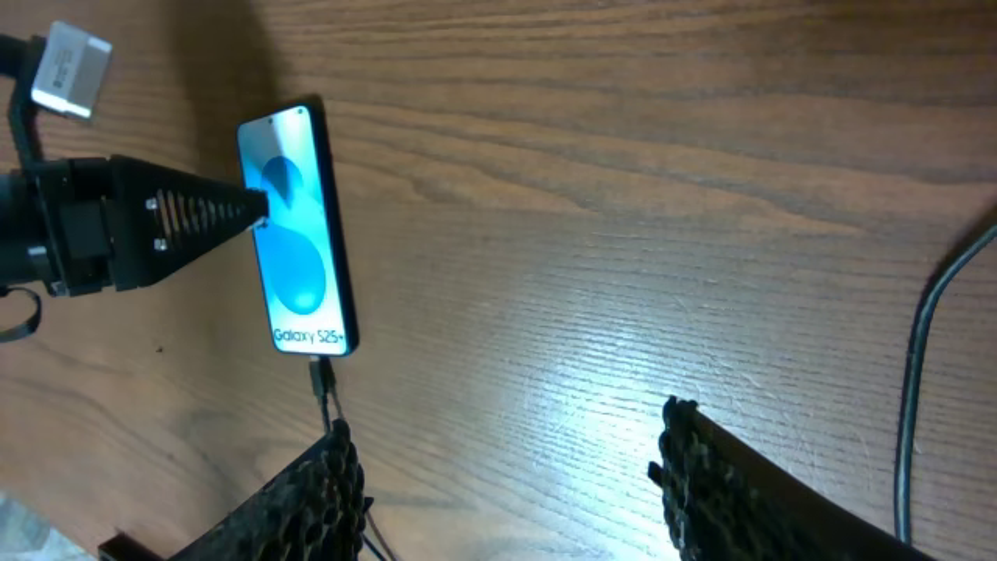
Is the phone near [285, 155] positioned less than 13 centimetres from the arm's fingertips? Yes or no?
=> no
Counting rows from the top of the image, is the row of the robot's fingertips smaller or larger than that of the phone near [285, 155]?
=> larger
